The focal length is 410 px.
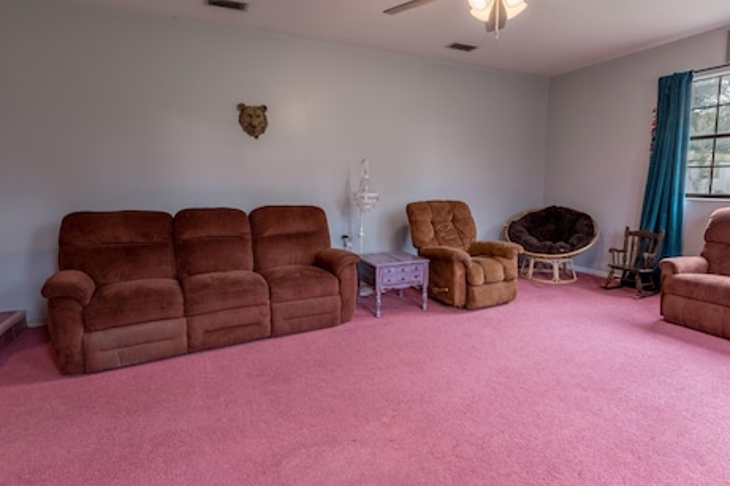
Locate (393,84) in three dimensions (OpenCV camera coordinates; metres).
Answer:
(0.34, -1.85, 4.68)

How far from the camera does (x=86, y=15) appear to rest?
3457mm

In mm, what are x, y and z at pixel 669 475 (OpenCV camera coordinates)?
(1274, 969, 1696)

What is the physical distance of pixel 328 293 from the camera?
11.3 ft

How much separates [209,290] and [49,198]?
175 cm

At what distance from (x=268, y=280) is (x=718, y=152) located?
184 inches

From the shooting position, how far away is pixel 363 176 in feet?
14.5

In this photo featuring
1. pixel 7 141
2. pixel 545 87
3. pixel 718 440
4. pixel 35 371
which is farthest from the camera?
pixel 545 87

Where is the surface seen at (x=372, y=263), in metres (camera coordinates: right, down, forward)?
(0.08, 0.18, 3.78)

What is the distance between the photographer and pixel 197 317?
2.99 m

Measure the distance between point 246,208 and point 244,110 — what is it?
963 millimetres

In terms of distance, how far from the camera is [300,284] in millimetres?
3332

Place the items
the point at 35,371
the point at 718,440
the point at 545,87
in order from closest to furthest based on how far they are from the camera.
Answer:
the point at 718,440 → the point at 35,371 → the point at 545,87

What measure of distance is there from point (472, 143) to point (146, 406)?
4.53 metres

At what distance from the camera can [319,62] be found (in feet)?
14.0

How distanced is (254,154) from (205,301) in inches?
68.2

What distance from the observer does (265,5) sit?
340 cm

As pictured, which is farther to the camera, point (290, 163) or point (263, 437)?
point (290, 163)

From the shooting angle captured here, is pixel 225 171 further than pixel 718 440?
Yes

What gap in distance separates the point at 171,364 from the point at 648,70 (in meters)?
5.55

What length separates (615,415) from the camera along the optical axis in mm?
2136

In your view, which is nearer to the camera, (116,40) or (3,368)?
(3,368)

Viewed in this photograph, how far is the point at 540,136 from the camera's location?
5775 mm
